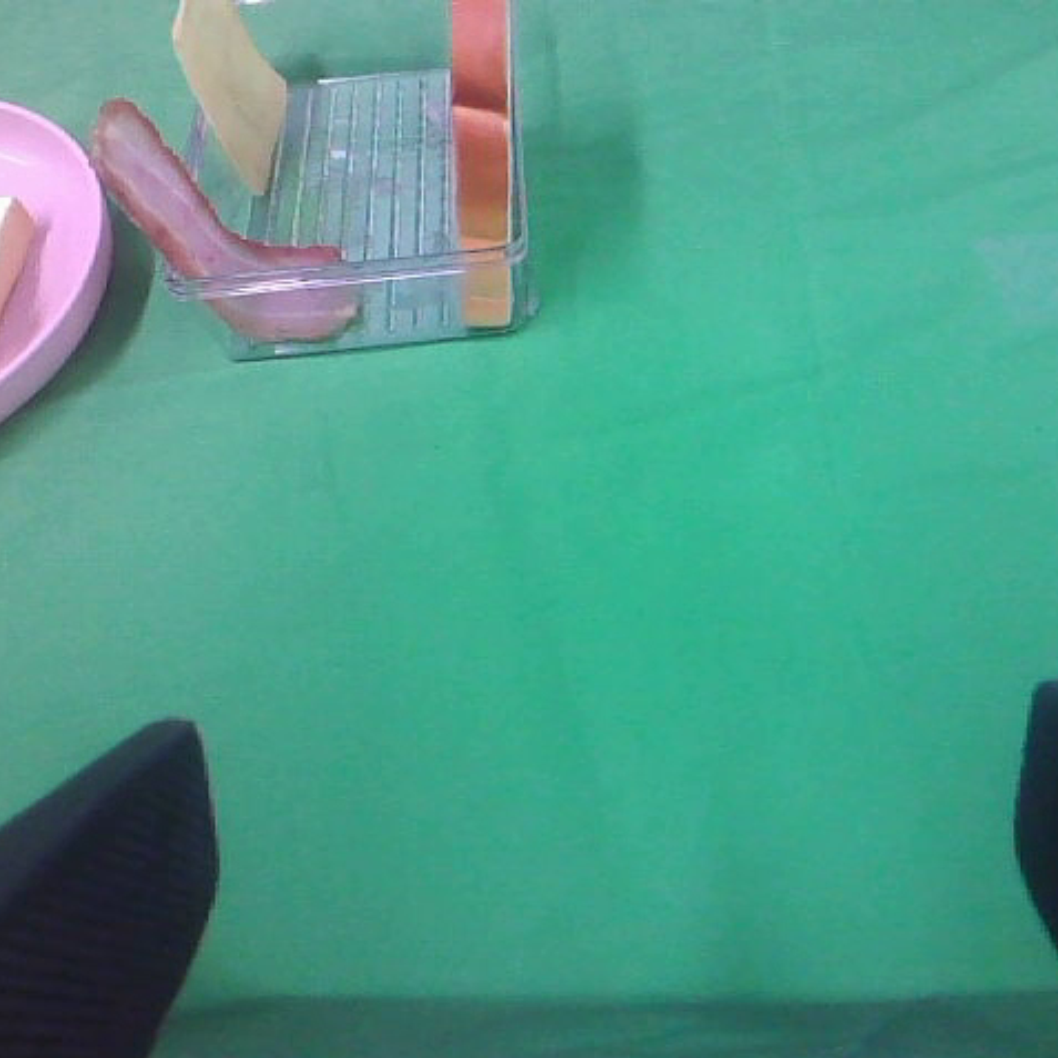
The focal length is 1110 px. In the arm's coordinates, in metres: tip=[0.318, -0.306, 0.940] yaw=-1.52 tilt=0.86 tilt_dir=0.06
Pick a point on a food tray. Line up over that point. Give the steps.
Food tray: pixel (362, 200)
Spot straight below the gripper: (585, 968)
Gap right in the image ≈ -0.093 m
Gap up in the image ≈ 0.309 m
Image right, in the arm's axes = (cos(yaw), sin(yaw)) = (cos(-1.52), sin(-1.52)) = (0.051, -0.999)
Image up, in the arm's axes = (-sin(yaw), cos(yaw)) = (0.999, 0.051)
Move = gap right · image right + gap up · image up = -0.093 · (0.051, -0.999) + 0.309 · (0.999, 0.051) = (0.304, 0.109) m
New position = tip + move = (0.318, -0.306) + (0.304, 0.109) = (0.622, -0.197) m
Length of the move = √(0.304² + 0.109²) = 0.323 m
Already lined up (within 0.02 m)? 0.323 ≥ 0.02, so no
